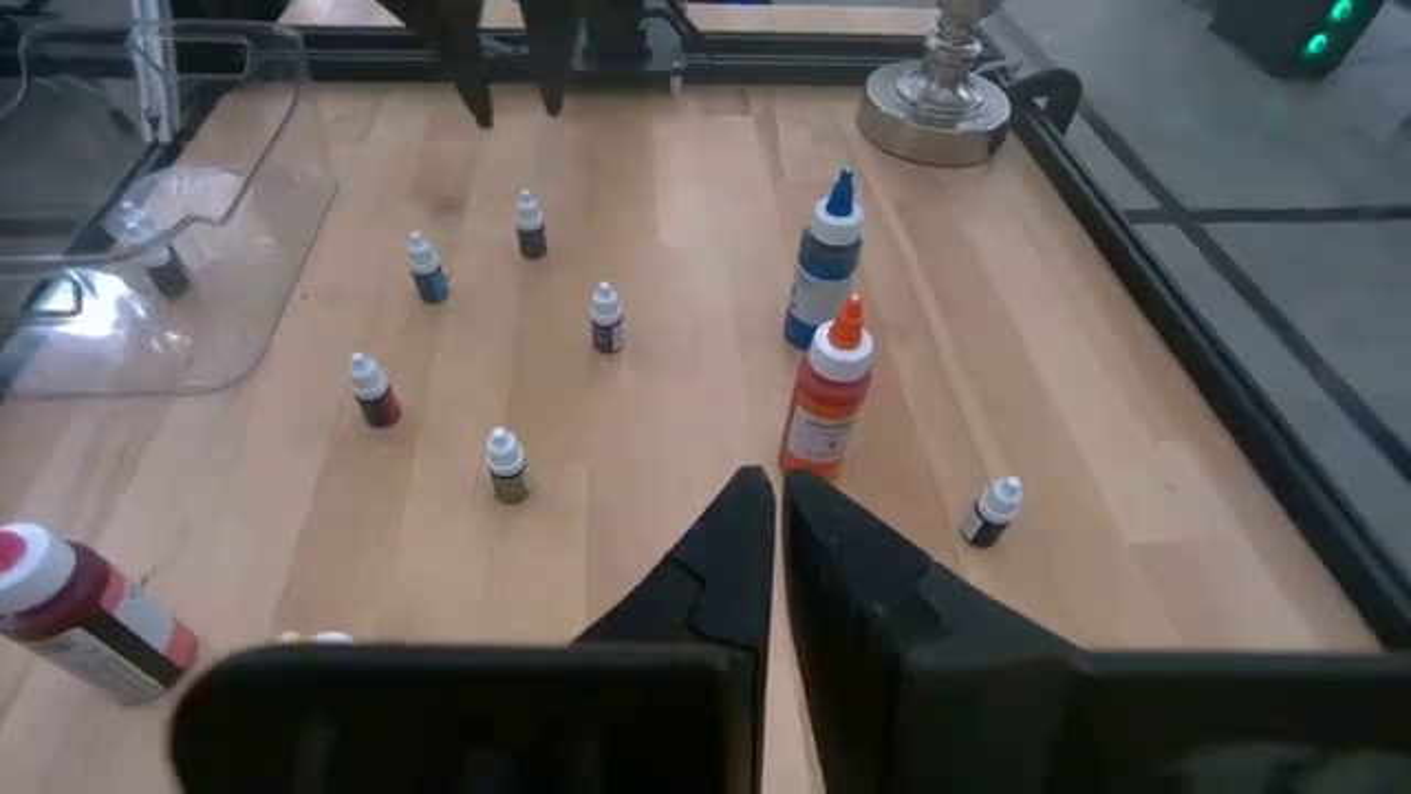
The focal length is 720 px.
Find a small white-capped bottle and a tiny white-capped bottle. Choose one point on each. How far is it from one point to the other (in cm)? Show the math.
Small white-capped bottle: pixel (605, 312), depth ≈ 42.4 cm
Tiny white-capped bottle: pixel (993, 514), depth ≈ 35.0 cm
Gap across the image ≈ 22.6 cm
Depth gap = 42.4 - 35.0 = 7.4 cm
Straight-line distance = sqrt(gap across the image^2 + depth gap^2) = sqrt(22.6^2 + 7.4^2) = 23.8 cm
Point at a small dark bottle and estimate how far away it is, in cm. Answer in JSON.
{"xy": [375, 395], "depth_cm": 38.3}
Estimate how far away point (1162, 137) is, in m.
2.346
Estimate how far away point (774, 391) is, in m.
0.432
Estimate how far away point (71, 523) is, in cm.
35.0
